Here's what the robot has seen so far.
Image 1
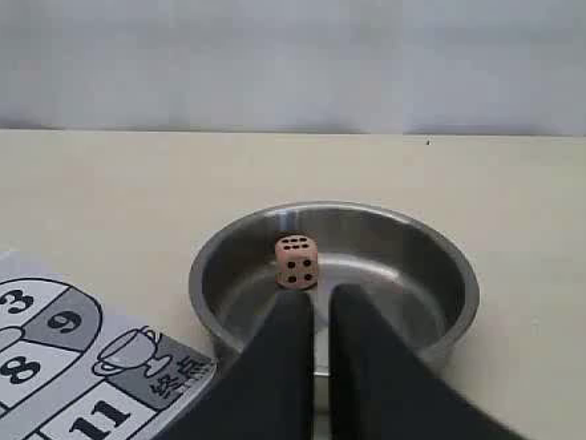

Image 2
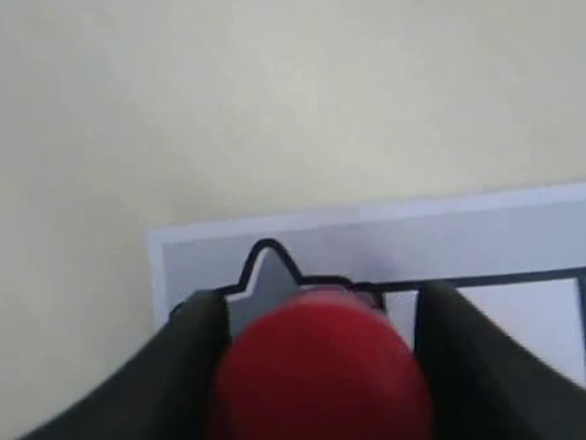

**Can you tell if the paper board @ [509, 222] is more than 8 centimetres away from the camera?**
yes

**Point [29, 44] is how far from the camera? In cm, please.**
17.7

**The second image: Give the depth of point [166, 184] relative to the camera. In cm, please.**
17.0

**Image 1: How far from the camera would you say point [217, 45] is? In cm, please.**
66.1

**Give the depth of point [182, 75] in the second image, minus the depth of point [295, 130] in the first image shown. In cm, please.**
-53.9

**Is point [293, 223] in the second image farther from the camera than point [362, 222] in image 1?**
no

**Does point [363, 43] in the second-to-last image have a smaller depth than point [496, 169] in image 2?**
no

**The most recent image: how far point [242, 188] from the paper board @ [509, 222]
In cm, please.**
6.7

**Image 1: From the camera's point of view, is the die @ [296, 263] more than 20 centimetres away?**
yes

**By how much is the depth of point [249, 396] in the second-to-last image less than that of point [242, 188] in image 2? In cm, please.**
8.9

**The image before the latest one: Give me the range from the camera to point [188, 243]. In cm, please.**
51.9

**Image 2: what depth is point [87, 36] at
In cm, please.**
17.5

